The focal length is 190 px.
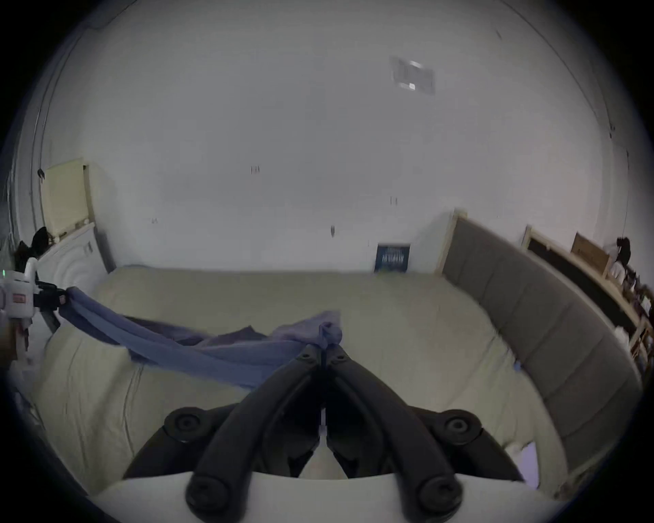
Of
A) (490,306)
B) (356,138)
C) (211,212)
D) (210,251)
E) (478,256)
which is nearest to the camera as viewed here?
(490,306)

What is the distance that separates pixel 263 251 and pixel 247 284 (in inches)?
9.46

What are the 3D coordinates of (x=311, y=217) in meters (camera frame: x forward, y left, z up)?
(0.834, 0.067, 0.197)

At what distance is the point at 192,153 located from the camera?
0.63 metres

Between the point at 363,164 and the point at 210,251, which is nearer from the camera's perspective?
the point at 363,164

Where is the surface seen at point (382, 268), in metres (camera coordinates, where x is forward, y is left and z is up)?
(0.963, -0.280, -0.035)

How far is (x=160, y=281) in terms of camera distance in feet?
2.10

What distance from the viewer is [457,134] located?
2.148 feet

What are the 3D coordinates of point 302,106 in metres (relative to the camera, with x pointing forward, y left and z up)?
(0.598, 0.098, 0.614)

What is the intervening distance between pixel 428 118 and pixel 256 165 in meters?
0.78

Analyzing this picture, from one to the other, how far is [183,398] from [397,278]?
0.85m

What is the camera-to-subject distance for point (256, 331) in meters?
0.51

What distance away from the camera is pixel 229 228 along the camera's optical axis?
2.711ft

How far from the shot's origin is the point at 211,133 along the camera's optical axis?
0.61 m

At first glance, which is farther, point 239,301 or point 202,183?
point 202,183

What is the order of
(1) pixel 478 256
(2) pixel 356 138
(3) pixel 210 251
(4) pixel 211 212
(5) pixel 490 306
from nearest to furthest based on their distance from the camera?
(5) pixel 490 306 → (1) pixel 478 256 → (2) pixel 356 138 → (4) pixel 211 212 → (3) pixel 210 251

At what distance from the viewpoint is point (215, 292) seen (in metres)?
0.63

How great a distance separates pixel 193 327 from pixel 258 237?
504 millimetres

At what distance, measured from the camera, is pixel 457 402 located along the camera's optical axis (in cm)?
30.9

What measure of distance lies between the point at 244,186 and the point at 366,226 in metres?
0.57

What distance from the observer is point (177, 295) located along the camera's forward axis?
0.59m

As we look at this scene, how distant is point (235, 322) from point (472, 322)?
2.528ft

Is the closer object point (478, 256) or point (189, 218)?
point (478, 256)
